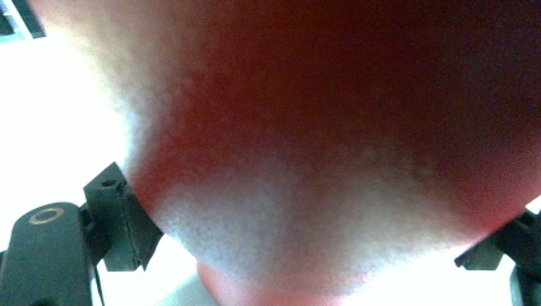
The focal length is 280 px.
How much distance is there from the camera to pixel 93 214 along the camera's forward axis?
0.070 m

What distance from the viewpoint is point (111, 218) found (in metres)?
0.070

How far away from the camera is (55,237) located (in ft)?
0.190

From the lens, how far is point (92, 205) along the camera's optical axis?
6.9 cm

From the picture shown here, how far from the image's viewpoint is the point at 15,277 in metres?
0.049

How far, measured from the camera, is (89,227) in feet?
0.220

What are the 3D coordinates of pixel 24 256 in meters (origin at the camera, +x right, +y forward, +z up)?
(-0.048, 0.053, -0.020)

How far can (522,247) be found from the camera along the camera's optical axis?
0.211 ft

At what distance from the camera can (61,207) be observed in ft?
0.219

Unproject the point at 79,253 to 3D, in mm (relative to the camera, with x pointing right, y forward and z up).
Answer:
(-38, 55, -20)

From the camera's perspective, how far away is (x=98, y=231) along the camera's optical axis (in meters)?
0.069
